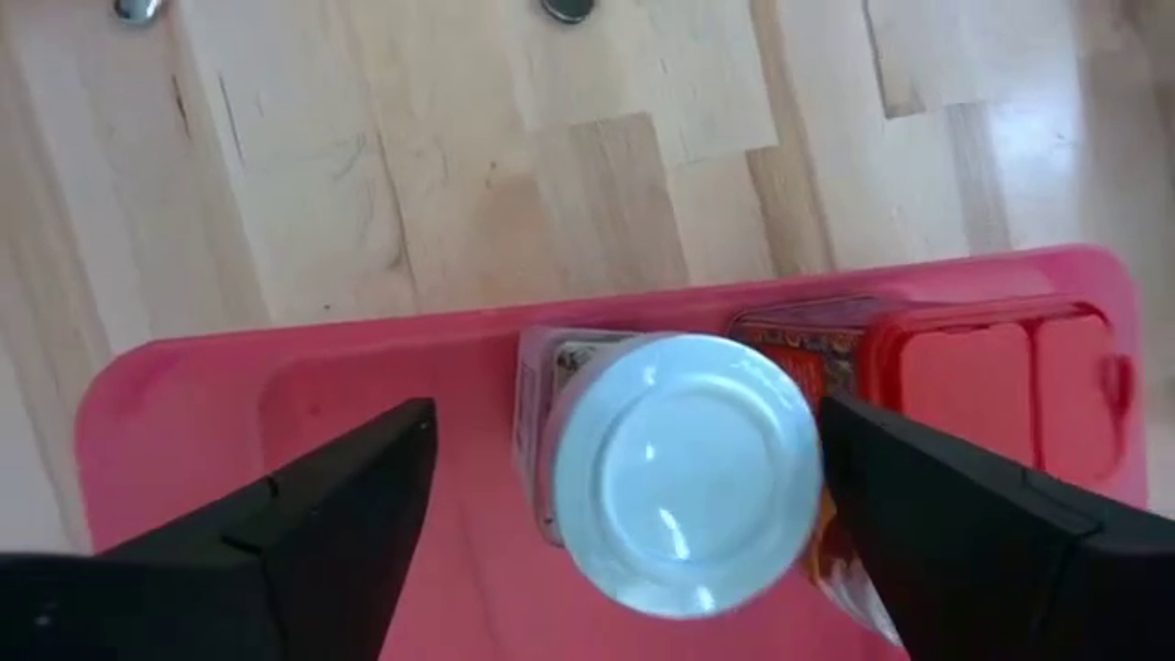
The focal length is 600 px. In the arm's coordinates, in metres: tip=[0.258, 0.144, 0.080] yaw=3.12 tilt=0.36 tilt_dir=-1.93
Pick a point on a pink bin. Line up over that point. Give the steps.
Pink bin: at (206, 406)
Going straight down, the gripper lands at: (642, 428)
Offset right in the picture ≈ -0.116 m
Offset up in the picture ≈ -0.008 m (as if seen from straight overhead; perspective puts the point's pixel above the landing spot)
Picture right, in the arm's axes = (cos(yaw), sin(yaw)) = (cos(3.12), sin(3.12)) = (-1.000, 0.022)
Picture up, in the arm's axes = (-sin(yaw), cos(yaw)) = (-0.022, -1.000)
Move = offset right × picture right + offset up × picture up = -0.116 × (-1.000, 0.022) + (-0.008) × (-0.022, -1.000) = (0.116, 0.005) m
Target = tip + move = (0.258, 0.144) + (0.116, 0.005) = (0.374, 0.149) m
Distance to move = √(0.116² + 0.005²) = 0.116 m
Lined up to begin with (within 0.02 m)? 0.116 ≥ 0.02, so no
